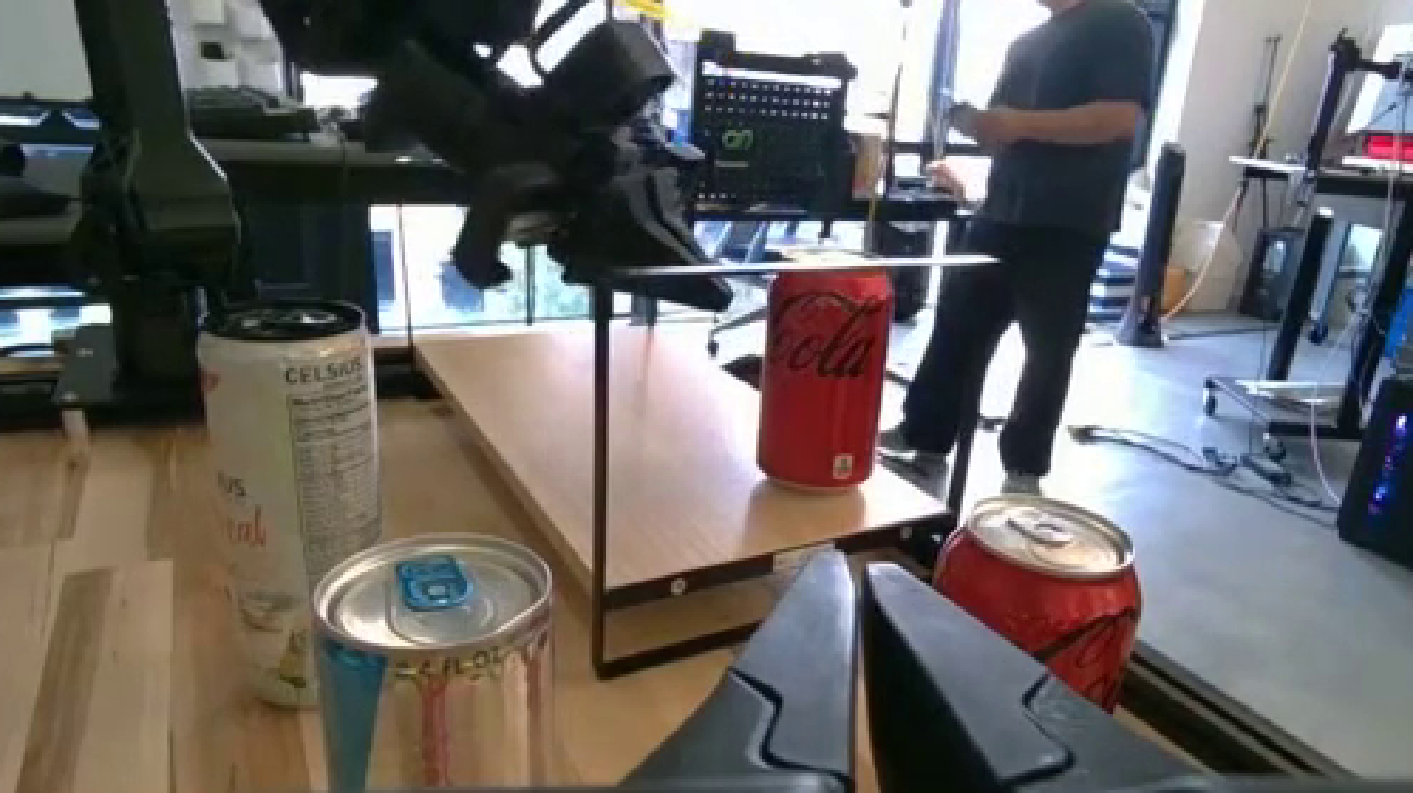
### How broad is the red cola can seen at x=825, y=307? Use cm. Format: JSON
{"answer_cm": 6.1}

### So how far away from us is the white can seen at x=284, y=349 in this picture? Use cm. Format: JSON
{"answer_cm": 31.2}

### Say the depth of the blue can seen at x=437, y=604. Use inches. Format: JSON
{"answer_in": 8.1}

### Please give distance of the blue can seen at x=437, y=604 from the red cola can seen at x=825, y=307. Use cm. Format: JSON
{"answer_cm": 28.1}

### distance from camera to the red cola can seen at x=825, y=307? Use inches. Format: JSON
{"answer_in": 17.7}

